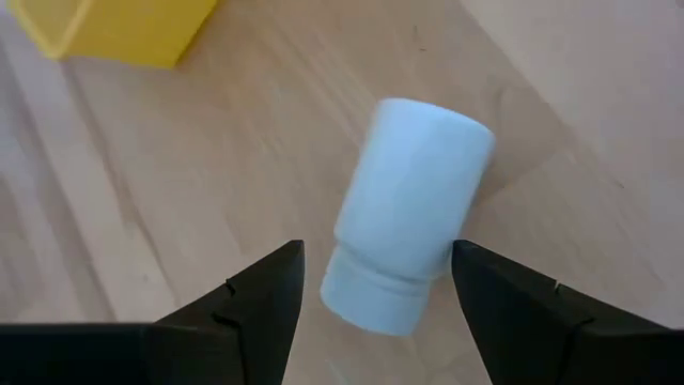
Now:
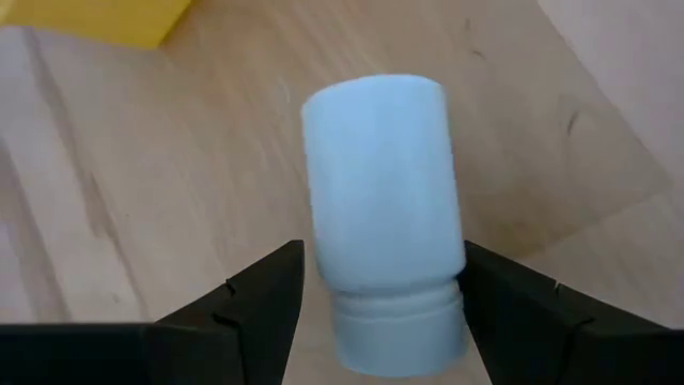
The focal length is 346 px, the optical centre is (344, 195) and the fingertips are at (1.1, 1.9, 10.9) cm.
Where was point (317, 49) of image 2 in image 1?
[303, 61]
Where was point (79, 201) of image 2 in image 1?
[112, 199]
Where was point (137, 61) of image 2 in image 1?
[156, 81]
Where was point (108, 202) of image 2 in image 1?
[137, 198]
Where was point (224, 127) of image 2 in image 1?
[232, 131]
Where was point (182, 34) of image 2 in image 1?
[192, 57]
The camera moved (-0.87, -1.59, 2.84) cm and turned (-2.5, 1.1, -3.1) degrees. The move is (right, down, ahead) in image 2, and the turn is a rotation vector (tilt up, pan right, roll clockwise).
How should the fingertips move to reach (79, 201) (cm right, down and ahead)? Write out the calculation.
Same point in image 1: (112, 199)
Lens distortion: small
With the camera's turn undone = (112, 199) rotated by (2.5, -1.1, 3.1) degrees = (102, 171)
Parallax in y = 171 - 201 = -30 px
Pixels from centre = 171 - 195 = -24 px
Depth = (focal length * move down - pixels from centre * move ahead) / parallax = (346 * (-1.59) - (-24) * 2.84) / (-30) = (-550.14 - (-68.16)) / (-30) = -481.98 / (-30) = 16.1 cm
Right of the camera ~ -12.5 cm
Down from the camera ~ 0.3 cm
From the fingertips = (right, down, depth) - fingertips = (-12.5, 0.3, 16.1) - (1.1, 1.9, 10.9) = (-13.6, -1.6, 5.2) cm
Between the fingers? no
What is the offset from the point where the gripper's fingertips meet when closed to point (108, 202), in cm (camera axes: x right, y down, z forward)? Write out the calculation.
Same point in image 1: (137, 198)
Lens distortion: small
With the camera's turn undone = (137, 198) rotated by (2.5, -1.1, 3.1) degrees = (128, 171)
Parallax in y = 171 - 202 = -31 px
Pixels from centre = 171 - 195 = -24 px
Depth = (focal length * move down - pixels from centre * move ahead) / parallax = (346 * (-1.59) - (-24) * 2.84) / (-31) = (-550.14 - (-68.16)) / (-31) = -481.98 / (-31) = 15.5 cm
Right of the camera = (x - centre x) * depth / focal length = (108 - 344) * 15.5 / 346 = -10.6 cm
Down from the camera = (y - centre y) * depth / focal length = (202 - 195) * 15.5 / 346 = 0.3 cm
From the fingertips = (right, down, depth) - fingertips = (-10.6, 0.3, 15.5) - (1.1, 1.9, 10.9) = (-11.7, -1.6, 4.6) cm
Between the fingers? no
